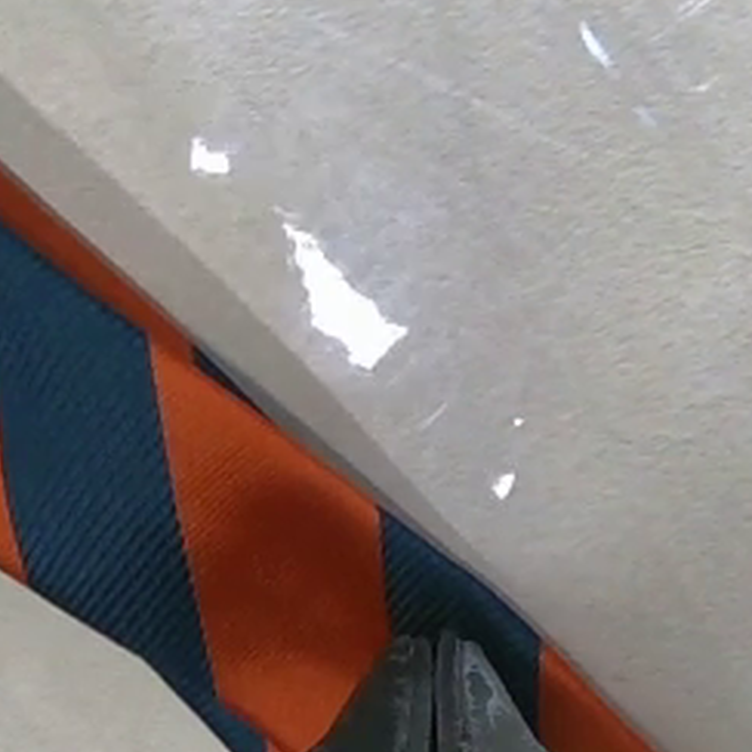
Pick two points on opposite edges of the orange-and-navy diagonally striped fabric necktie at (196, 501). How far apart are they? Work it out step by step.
True size ≈ 3.3 cm
Opposite edges: (90, 624), (266, 422)
Size in the image = √((266 − 90)² + (624 − 422)²) = 268 px
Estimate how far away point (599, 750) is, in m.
0.15
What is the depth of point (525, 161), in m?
0.14
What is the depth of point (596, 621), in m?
0.15
